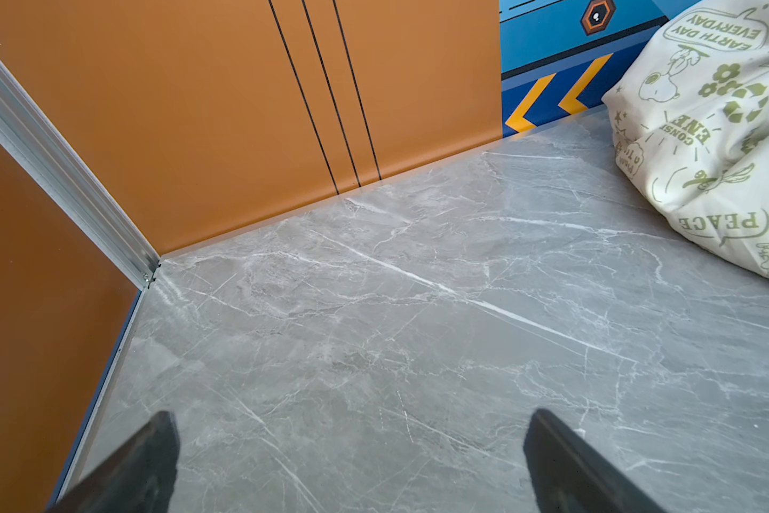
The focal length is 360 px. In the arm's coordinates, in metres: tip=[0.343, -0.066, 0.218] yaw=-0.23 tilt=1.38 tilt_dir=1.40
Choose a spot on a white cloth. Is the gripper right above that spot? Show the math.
White cloth: at (742, 104)
Spot straight below the gripper: below the image
Offset right in the image ≈ 0.309 m
Offset up in the image ≈ 0.244 m
Image right, in the arm's axes = (cos(yaw), sin(yaw)) = (cos(-0.23), sin(-0.23)) = (0.974, -0.228)
Image up, in the arm's axes = (-sin(yaw), cos(yaw)) = (0.228, 0.974)
Move = offset right × image right + offset up × image up = 0.309 × (0.974, -0.228) + 0.244 × (0.228, 0.974) = (0.357, 0.167) m
New position = tip + move = (0.343, -0.066) + (0.357, 0.167) = (0.700, 0.101) m
Length of the move = √(0.357² + 0.167²) = 0.394 m
Lined up (within 0.02 m)? 0.394 ≥ 0.02, so no
